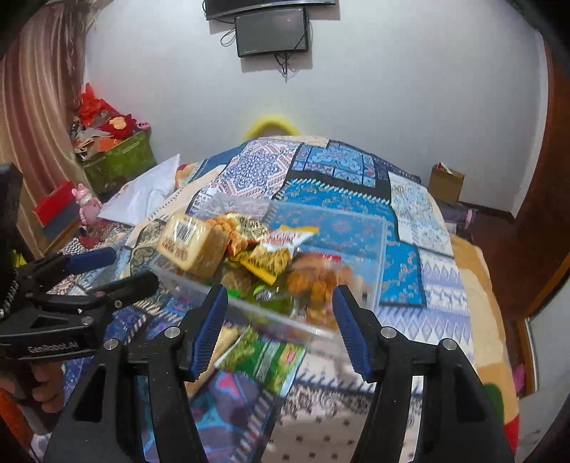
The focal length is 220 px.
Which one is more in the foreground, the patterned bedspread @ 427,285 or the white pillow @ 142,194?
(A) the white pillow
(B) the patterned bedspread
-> B
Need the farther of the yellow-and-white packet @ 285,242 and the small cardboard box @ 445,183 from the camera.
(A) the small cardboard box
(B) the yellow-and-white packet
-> A
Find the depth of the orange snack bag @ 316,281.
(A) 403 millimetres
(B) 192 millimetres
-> B
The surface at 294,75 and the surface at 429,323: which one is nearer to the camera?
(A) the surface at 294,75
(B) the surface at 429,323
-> B
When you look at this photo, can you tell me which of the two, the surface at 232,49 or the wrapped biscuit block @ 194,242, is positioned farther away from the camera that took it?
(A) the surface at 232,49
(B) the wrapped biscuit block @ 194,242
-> A
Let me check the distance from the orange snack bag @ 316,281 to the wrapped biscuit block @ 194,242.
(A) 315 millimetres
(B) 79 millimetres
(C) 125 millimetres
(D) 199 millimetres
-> C
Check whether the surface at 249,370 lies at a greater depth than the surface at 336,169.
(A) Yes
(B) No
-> B
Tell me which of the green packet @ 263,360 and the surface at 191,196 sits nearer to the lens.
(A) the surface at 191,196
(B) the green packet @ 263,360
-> B
